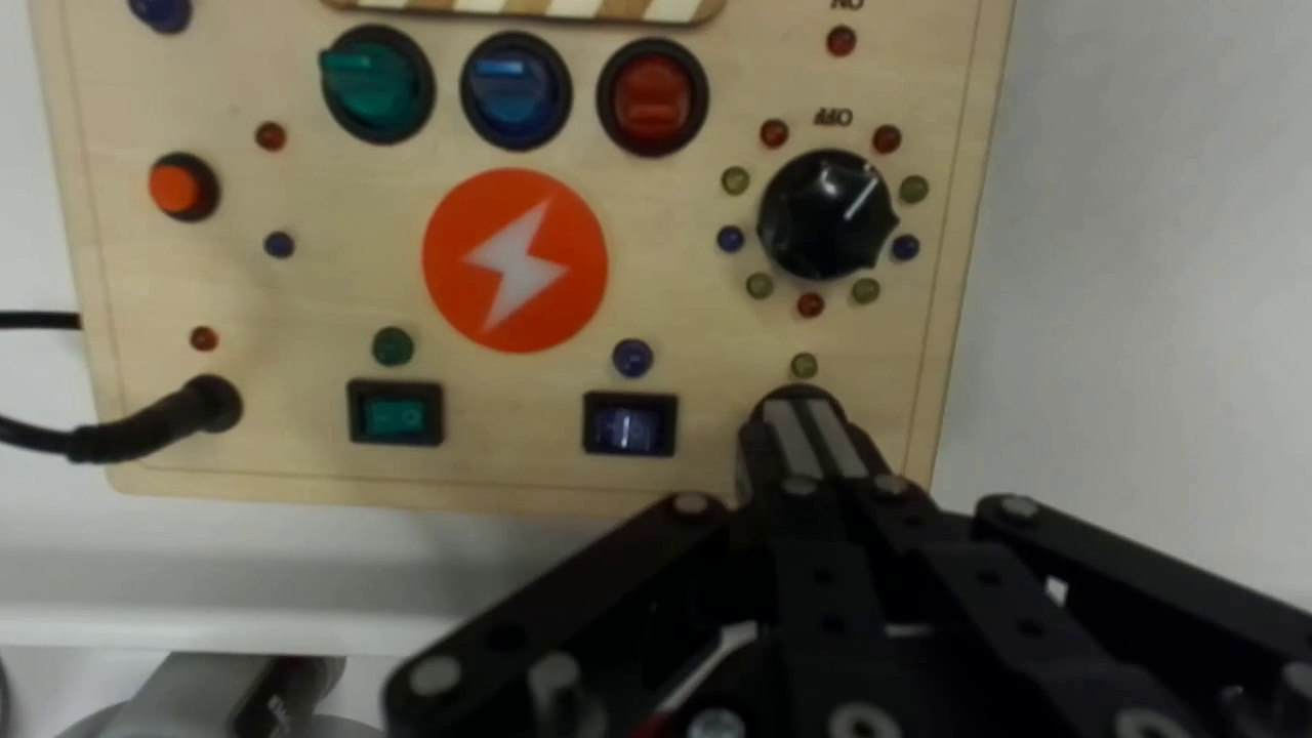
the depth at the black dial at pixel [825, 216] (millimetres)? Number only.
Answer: 142
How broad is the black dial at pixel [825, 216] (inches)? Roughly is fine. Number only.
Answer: 1
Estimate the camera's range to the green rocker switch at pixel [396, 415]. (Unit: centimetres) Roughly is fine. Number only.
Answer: 17
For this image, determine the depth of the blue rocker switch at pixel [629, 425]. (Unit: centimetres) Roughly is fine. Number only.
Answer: 17
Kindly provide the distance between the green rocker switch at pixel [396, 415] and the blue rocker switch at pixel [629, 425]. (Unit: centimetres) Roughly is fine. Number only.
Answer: 5
